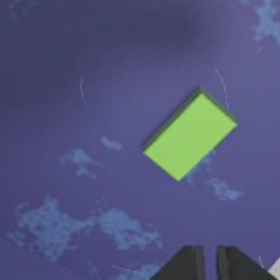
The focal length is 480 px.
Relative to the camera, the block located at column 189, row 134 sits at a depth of 362 mm.
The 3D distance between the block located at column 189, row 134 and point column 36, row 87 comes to 126 mm.
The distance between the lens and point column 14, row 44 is 369 mm.
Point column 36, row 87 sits 380 mm from the camera.
